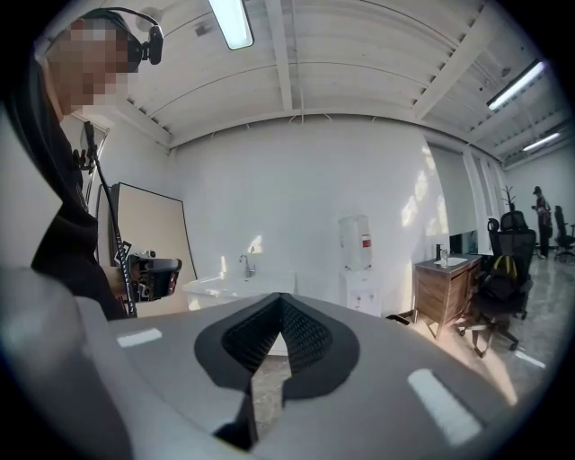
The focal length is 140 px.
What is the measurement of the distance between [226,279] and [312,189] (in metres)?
1.428

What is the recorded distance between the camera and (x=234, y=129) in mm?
1695

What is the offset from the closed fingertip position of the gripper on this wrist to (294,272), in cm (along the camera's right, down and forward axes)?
(13.4, 45.2, 135.3)

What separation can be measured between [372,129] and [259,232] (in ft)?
6.820

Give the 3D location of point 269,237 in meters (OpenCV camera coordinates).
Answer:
(-0.154, 0.119, 1.521)

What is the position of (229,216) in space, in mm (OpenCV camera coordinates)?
(-648, -134, 1598)

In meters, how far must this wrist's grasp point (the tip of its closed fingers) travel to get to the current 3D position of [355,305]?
1.160

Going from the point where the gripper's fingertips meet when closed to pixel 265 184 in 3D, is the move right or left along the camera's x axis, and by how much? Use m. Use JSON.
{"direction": "left", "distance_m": 0.198}

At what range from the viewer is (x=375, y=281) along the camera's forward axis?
0.922 meters

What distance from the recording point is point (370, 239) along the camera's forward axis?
101.4cm

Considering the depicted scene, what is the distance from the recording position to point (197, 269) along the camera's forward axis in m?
1.607

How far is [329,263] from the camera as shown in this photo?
1420 mm

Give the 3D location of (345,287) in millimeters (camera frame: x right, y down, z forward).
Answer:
(522, 500, 1023)

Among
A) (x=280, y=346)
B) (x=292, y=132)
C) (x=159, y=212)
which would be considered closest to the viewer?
(x=280, y=346)

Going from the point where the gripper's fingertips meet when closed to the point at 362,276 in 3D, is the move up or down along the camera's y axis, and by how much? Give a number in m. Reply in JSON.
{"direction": "down", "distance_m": 0.342}

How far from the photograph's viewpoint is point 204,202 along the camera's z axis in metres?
1.658

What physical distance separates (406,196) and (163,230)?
299.9cm

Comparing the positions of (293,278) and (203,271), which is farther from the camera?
(203,271)

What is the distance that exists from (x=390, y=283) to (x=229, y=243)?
6.546 ft

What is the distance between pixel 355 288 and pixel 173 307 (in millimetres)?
1807

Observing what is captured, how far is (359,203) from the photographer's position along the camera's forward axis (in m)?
1.423

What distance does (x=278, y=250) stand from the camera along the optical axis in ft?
4.913

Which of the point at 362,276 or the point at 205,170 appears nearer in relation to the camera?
the point at 362,276

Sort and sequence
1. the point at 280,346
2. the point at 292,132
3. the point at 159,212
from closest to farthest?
1. the point at 280,346
2. the point at 159,212
3. the point at 292,132

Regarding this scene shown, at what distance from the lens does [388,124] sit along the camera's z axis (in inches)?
56.35

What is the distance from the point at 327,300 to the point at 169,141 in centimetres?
328.3
